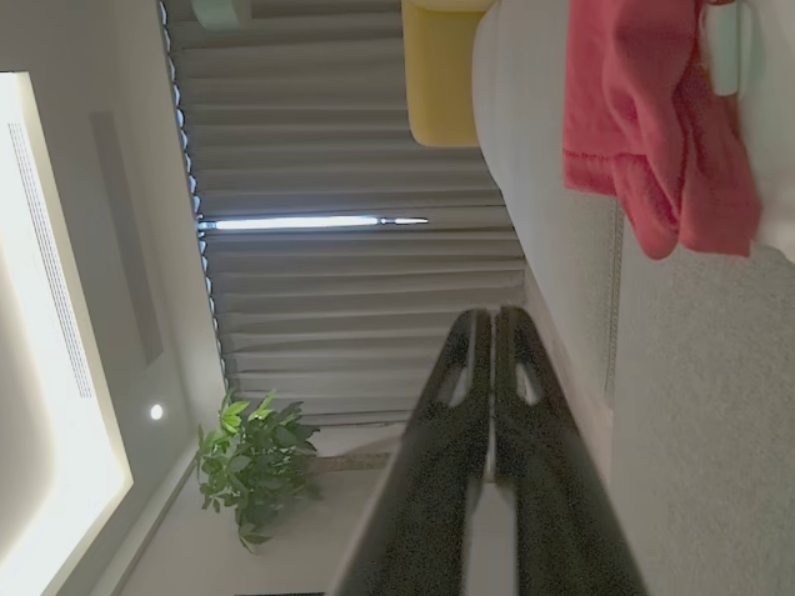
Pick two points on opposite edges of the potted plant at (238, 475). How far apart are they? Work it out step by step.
True size ≈ 70.0 cm
Endpoints: (204, 505), (301, 422)
Size in the image = √((301 − 204)² + (505 − 422)²) = 128 px
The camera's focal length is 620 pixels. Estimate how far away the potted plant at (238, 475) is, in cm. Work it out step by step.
Distance = focal length × true size ÷ size in the image = 620 × 70.0 ÷ 128 = 339.1 cm
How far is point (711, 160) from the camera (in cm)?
18.5
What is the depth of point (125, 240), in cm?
347.8
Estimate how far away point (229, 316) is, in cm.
397.0
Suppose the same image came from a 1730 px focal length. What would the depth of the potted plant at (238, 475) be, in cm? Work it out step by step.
Distance = focal length × true size ÷ size in the image = 1730 × 70.0 ÷ 128 = 946.1 cm
